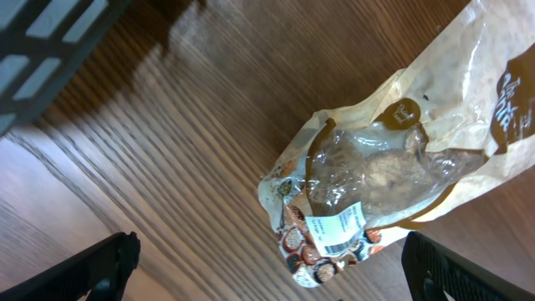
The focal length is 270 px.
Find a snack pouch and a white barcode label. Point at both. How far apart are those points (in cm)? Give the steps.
Snack pouch: pixel (393, 159), depth: about 17.0 cm
White barcode label: pixel (334, 237), depth: about 18.8 cm
Offset in the image plane: about 6.3 cm
Depth offset = 18.8 - 17.0 = 1.8 cm
Straight-line distance = sqrt(offset in the image plane^2 + depth offset^2) = sqrt(6.3^2 + 1.8^2) = 6.6 cm
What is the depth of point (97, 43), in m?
0.171
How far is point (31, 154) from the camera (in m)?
0.184
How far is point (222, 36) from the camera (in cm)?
17.6
